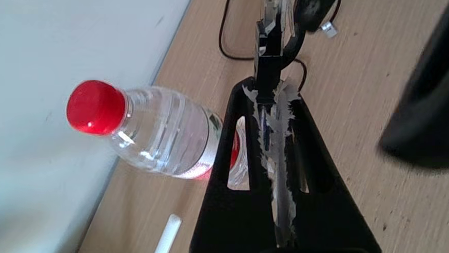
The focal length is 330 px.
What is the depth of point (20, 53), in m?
0.323
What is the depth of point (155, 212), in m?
0.401
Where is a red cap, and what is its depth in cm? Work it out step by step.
Position in the image: (97, 107)
Endpoints: (88, 133), (105, 82)
Apparent size = √((105 - 88)² + (133 - 82)²) = 54 px
True size ≈ 3.1 cm
Distance from the camera = focal length × true size / apparent size = 330 × 3.1 / 54 = 18.9 cm
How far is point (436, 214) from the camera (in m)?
0.274
